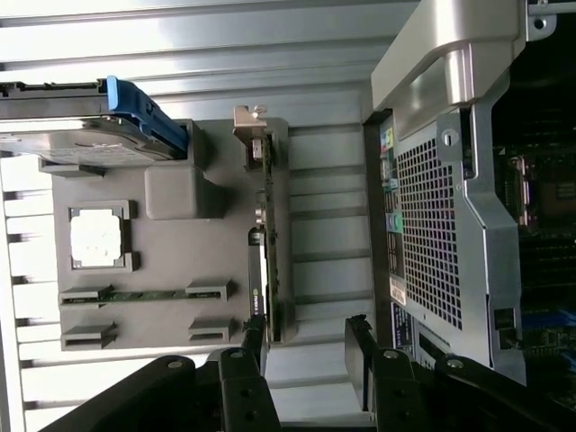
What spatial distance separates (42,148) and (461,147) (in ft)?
0.806

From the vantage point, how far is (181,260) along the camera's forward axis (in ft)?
1.075

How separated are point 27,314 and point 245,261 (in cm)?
21.5

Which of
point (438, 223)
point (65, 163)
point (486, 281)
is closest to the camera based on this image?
point (486, 281)

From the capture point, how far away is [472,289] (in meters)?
0.180

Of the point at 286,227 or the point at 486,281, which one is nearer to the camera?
the point at 486,281

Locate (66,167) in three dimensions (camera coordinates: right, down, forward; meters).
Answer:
(-0.181, -0.043, 0.287)

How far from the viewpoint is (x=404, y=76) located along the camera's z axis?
0.688 feet

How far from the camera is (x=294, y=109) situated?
33.2 centimetres

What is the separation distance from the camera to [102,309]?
326mm

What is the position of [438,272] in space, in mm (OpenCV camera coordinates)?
(94, 32, 218)

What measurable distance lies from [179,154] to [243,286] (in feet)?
0.431

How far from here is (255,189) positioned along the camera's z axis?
0.328 metres

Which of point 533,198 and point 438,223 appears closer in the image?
point 438,223

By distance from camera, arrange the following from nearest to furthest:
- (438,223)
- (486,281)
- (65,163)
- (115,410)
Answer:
(115,410) < (486,281) < (438,223) < (65,163)

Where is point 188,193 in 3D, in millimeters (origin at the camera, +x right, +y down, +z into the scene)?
(-52, -14, 187)

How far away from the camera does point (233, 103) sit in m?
0.332

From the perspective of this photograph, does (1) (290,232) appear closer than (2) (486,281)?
No

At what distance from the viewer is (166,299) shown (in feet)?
0.996

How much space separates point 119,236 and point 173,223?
47 mm

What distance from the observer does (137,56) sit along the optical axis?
1.083ft

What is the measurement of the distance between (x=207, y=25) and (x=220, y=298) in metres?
0.251

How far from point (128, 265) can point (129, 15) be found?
9.15 inches
